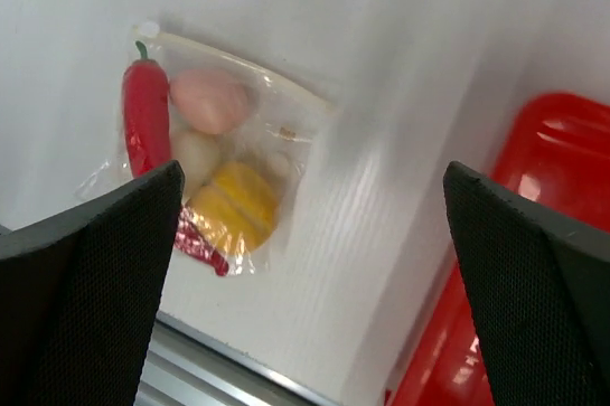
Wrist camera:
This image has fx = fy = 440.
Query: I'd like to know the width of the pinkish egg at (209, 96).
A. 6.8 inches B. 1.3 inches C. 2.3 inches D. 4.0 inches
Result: C
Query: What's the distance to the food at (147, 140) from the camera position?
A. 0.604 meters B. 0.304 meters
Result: B
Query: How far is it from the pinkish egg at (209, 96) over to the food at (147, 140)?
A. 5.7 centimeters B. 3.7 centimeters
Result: A
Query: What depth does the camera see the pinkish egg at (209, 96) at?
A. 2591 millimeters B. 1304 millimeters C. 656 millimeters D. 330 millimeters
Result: D
